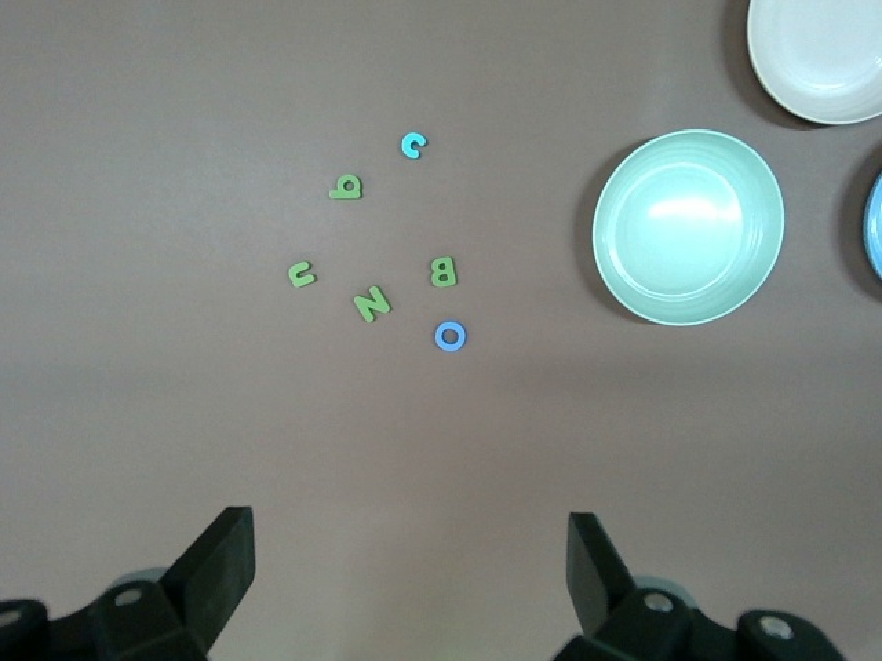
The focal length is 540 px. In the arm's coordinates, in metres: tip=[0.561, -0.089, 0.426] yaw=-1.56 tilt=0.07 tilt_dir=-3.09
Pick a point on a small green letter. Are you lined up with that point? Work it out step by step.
Small green letter: pixel (378, 303)
Where the gripper would land: (434, 332)
Gap right in the picture ≈ -0.061 m
Gap up in the picture ≈ 0.034 m
Picture right, in the arm's axes = (cos(yaw), sin(yaw)) = (cos(-1.56), sin(-1.56)) = (0.011, -1.000)
Picture up, in the arm's axes = (-sin(yaw), cos(yaw)) = (1.000, 0.011)
Move = gap right * picture right + gap up * picture up = -0.061 * (0.011, -1.000) + 0.034 * (1.000, 0.011) = (0.033, 0.061) m
New position = tip + move = (0.561, -0.089) + (0.033, 0.061) = (0.594, -0.028) m
Length of the move = sqrt(0.033^2 + 0.061^2) = 0.069 m
Lined up (within 0.02 m)? 0.069 >= 0.02, so no
